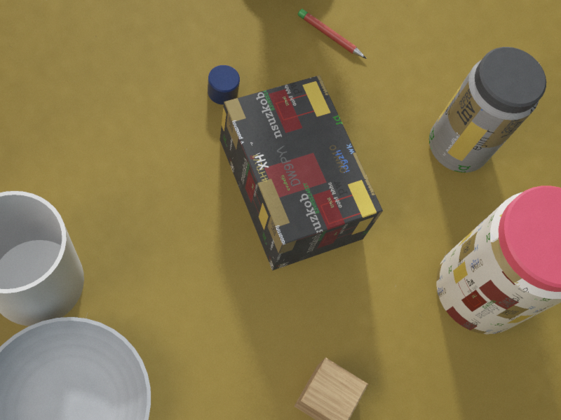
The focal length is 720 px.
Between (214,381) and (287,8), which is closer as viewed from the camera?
(214,381)

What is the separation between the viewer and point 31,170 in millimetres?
673

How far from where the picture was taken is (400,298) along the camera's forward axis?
67.3cm

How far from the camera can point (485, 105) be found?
0.622 m

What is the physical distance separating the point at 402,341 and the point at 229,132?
0.247 meters

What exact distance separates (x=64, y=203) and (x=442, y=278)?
35.3 centimetres

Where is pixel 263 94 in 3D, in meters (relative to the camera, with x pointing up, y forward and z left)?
(0.104, 0.647, 0.015)

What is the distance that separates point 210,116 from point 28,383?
0.981ft

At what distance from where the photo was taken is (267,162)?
0.623 metres

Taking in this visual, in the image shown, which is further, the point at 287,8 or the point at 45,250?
the point at 287,8

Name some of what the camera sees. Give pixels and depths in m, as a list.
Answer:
- pen [329, 33]: 0.763 m
- box [297, 171]: 0.623 m
- block [331, 393]: 0.591 m
- jar [487, 108]: 0.622 m

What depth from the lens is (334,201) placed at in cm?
61.7

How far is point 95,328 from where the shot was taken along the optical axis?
1.965ft

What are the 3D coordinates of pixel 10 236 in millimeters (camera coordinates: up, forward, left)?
(-23, 619, 231)

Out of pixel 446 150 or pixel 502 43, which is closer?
pixel 446 150

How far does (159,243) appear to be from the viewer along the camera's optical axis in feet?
2.174

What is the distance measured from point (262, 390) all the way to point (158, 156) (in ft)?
0.794

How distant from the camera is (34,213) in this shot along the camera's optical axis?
58.2 cm
